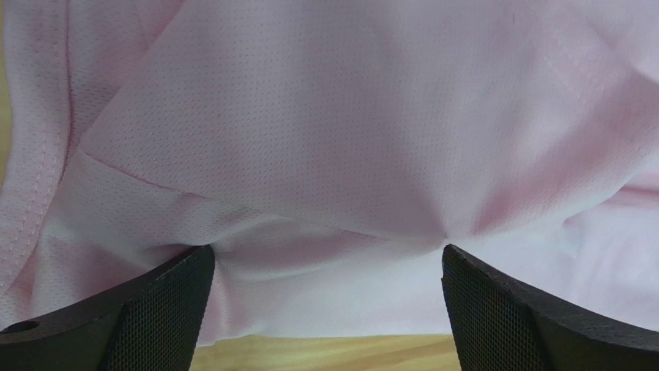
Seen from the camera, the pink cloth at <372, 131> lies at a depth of 143 mm.
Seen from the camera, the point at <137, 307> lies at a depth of 88 mm.
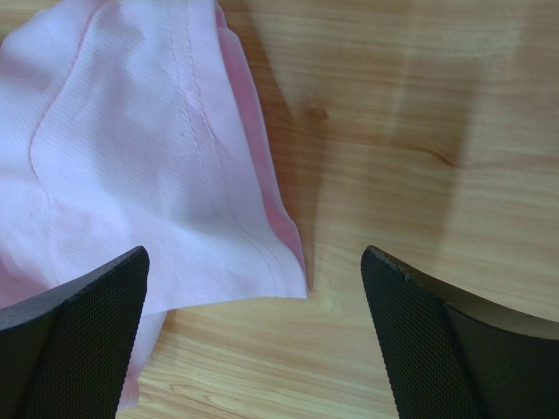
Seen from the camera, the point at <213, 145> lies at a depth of 148 mm.
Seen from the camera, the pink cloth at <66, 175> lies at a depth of 150 mm.
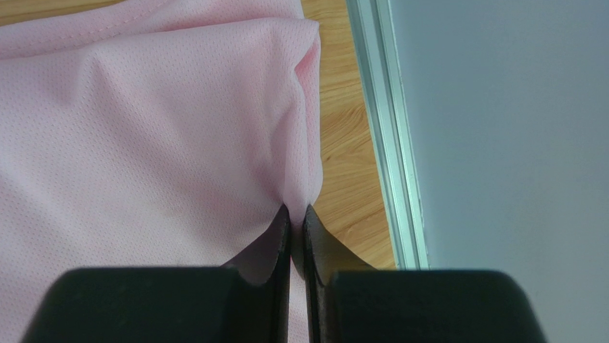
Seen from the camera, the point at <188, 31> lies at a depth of 133 mm.
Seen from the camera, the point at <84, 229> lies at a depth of 134 mm.
